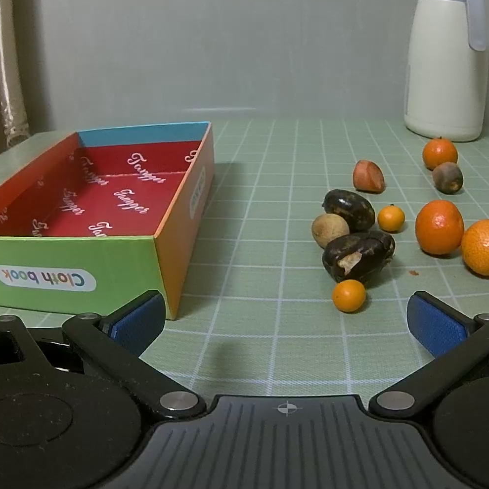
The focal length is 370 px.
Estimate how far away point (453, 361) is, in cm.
7.2
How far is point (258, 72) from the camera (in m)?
0.617
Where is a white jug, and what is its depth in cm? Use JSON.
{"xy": [448, 63], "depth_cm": 45.2}
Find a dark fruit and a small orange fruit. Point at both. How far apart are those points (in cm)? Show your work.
Dark fruit: pixel (360, 255), depth ≈ 21.5 cm
Small orange fruit: pixel (486, 244), depth ≈ 21.7 cm
Offset across the image ≈ 8.8 cm
Depth offset = 21.7 − 21.5 = 0.2 cm
Distance = √(offset across the image² + depth offset²) = √(8.8² + 0.2²) = 8.8 cm
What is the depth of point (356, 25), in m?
0.567
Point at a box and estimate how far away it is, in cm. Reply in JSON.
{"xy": [96, 223], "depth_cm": 29.9}
